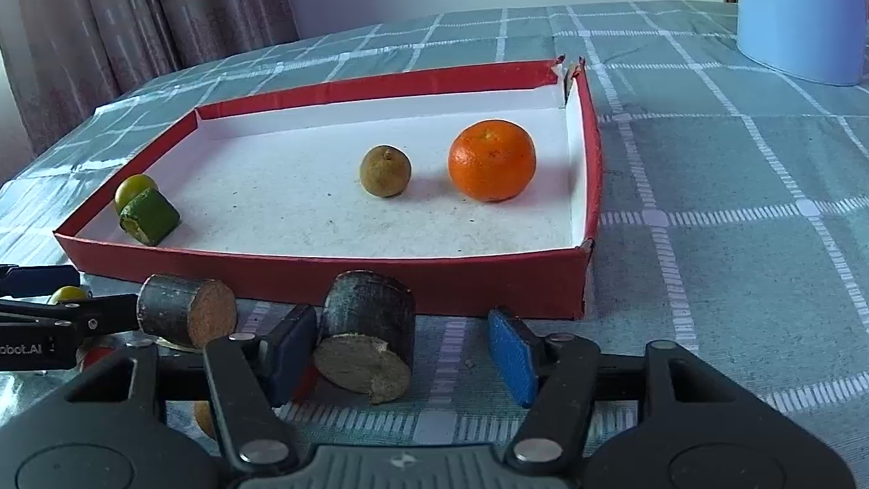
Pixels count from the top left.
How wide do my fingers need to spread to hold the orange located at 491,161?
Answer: 43 mm
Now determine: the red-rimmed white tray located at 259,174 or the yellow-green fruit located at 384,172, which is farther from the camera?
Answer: the red-rimmed white tray
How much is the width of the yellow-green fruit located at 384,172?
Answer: 28 mm
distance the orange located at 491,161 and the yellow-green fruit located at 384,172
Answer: 60 mm
